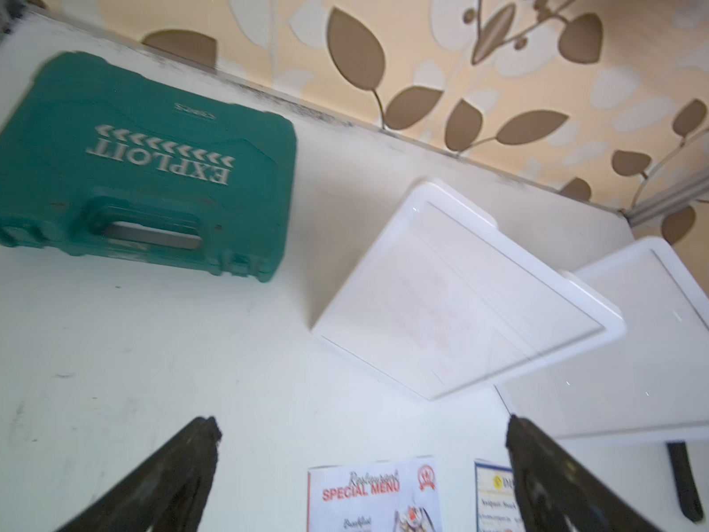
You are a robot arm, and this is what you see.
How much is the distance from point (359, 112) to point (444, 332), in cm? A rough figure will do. Estimated: 39 centimetres.
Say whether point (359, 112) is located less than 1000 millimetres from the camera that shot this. yes
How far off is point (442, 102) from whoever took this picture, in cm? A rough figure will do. 49 centimetres, roughly.
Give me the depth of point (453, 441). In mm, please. 343 millimetres.
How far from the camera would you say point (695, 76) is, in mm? The depth is 435 millimetres.
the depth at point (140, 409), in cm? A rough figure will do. I'd say 26 centimetres.
